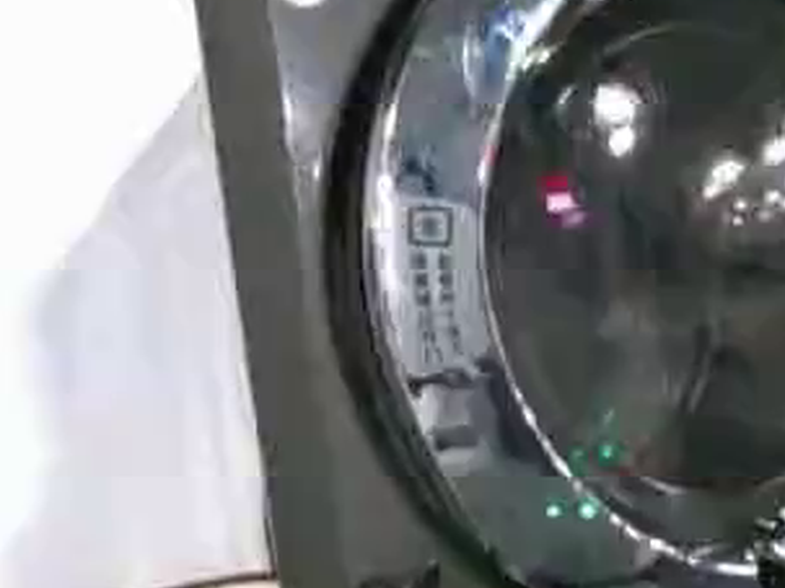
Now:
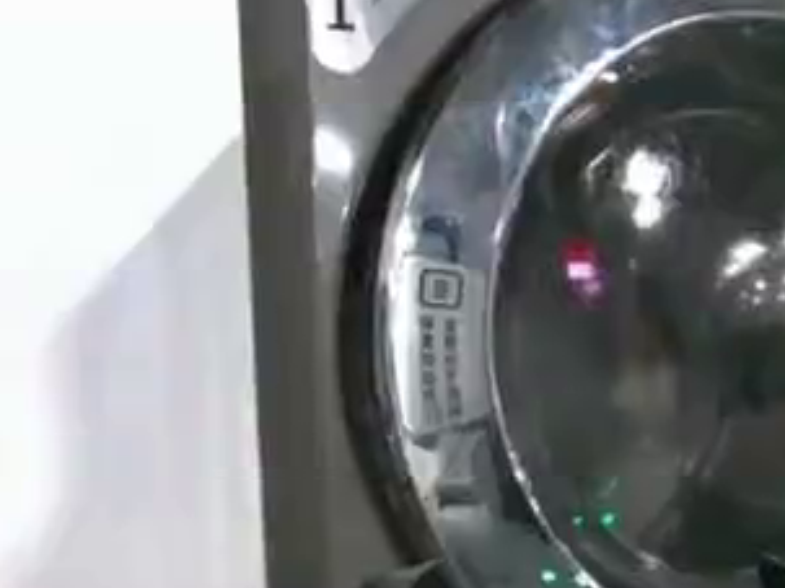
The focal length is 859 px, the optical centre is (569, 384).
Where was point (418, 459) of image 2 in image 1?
[421, 406]
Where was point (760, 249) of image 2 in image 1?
[739, 167]
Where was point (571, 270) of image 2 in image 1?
[551, 203]
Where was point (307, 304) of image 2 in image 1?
[289, 256]
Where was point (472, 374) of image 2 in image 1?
[470, 313]
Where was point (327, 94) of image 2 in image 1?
[290, 31]
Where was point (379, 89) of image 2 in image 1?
[343, 24]
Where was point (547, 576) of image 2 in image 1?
[552, 511]
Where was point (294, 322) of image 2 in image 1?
[277, 276]
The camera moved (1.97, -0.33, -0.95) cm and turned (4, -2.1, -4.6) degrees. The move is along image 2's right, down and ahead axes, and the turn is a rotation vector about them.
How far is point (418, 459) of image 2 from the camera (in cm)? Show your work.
Same point in image 1: (421, 406)
Lens distortion: small
With the camera's turn undone = (421, 406) rotated by (-4, 2.1, 4.6) degrees = (449, 455)
Disparity in x = 449 - 418 = 31 px
Pixels from centre = 449 - 569 = -120 px
Depth = (focal length * move right - pixels from centre * move ahead) / disparity = (859 * 1.97 - (-120) * (-0.95)) / 31 = (1692.23 - 114) / 31 = 1578.23 / 31 = 50.9 cm
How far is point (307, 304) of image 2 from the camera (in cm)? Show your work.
Same point in image 1: (289, 256)
Lens distortion: small
With the camera's turn undone = (289, 256) rotated by (-4, 2.1, 4.6) degrees = (334, 297)
Disparity in x = 334 - 307 = 27 px
Pixels from centre = 334 - 569 = -235 px
Depth = (focal length * move right - pixels from centre * move ahead) / disparity = (859 * 1.97 - (-235) * (-0.95)) / 27 = (1692.23 - 223.25) / 27 = 1468.98 / 27 = 54.4 cm
